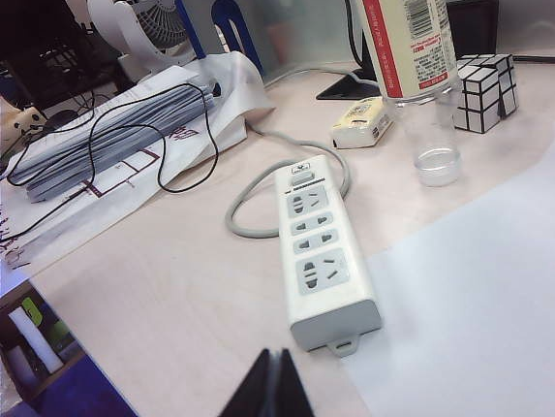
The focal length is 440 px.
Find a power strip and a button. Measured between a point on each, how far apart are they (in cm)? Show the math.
Power strip: at (330, 296), depth: about 27.2 cm
Button: at (304, 176), depth: about 40.2 cm
Offset across the image: about 7.8 cm
Depth offset = 40.2 - 27.2 = 13.0 cm
Straight-line distance = sqrt(offset across the image^2 + depth offset^2) = sqrt(7.8^2 + 13.0^2) = 15.2 cm
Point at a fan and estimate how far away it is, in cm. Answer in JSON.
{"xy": [132, 7], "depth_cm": 90.5}
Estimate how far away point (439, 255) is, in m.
0.322
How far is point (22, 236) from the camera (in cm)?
57.2
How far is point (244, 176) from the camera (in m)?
0.549
